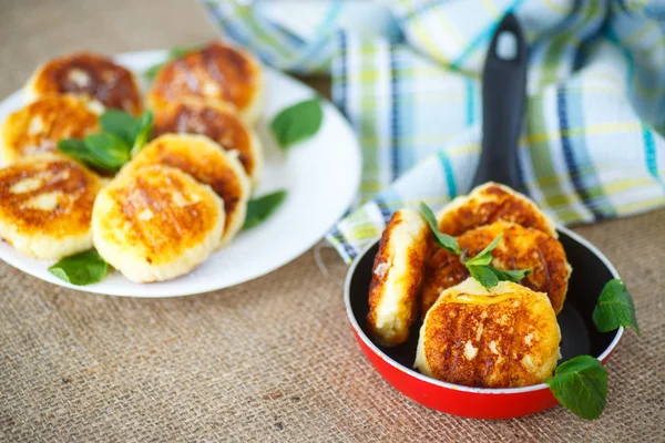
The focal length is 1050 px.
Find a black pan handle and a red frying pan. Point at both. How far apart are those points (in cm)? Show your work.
Black pan handle: pixel (502, 106), depth ~ 62.4 cm
Red frying pan: pixel (574, 247), depth ~ 55.6 cm
Offset in the image plane ~ 8.6 cm
Depth offset = 62.4 - 55.6 = 6.8 cm
Distance = sqrt(offset in the image plane**2 + depth offset**2) = sqrt(8.6**2 + 6.8**2) = 11.0 cm
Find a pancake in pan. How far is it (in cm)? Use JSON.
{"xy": [504, 259], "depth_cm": 52.5}
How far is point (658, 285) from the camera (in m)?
0.597
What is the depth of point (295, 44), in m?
0.796
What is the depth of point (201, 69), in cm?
71.2
